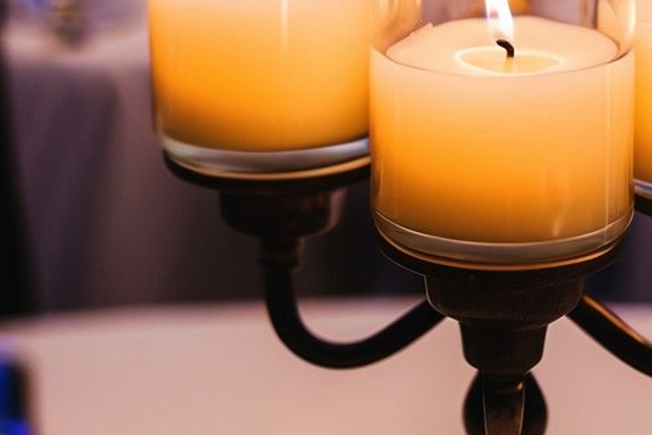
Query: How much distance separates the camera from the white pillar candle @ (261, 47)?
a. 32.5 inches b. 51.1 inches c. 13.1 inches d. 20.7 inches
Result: a.
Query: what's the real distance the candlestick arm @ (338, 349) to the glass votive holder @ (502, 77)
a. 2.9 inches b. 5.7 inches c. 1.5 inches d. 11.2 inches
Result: b.
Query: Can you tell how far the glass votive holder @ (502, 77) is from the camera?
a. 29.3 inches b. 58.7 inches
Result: a.
